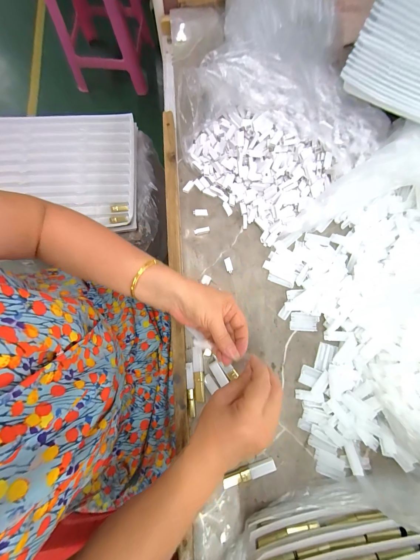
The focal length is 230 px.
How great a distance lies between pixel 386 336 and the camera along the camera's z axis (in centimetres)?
32.9

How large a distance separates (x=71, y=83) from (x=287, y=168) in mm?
1548

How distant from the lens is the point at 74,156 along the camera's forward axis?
61.3 centimetres

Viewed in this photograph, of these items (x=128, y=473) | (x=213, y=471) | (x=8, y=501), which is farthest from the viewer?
(x=128, y=473)

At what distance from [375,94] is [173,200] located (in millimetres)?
333

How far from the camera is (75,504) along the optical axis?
1.082 ft

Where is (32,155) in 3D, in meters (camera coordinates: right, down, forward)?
(-0.464, -0.325, 0.614)

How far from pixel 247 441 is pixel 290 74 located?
19.07 inches

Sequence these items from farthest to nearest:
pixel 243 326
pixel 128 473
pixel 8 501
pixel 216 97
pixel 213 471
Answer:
pixel 216 97
pixel 128 473
pixel 243 326
pixel 213 471
pixel 8 501

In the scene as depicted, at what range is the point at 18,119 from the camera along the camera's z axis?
0.621 meters

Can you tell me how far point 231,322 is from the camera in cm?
30.7

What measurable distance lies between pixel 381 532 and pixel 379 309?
25.8cm

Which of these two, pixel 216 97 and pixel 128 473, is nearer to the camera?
pixel 128 473

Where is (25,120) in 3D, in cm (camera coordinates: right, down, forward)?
(-48.8, -42.1, 61.9)

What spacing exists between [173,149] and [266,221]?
8.08 inches

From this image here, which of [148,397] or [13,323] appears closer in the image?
[13,323]

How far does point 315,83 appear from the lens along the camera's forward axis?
0.362 meters

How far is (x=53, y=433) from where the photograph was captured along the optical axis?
0.207 meters

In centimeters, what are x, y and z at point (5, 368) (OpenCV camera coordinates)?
(-15.4, 6.6, 17.6)

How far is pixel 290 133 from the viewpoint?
364 mm

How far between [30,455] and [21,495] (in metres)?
0.025

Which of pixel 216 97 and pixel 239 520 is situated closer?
pixel 239 520

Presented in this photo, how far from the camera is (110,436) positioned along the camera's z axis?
1.027 ft
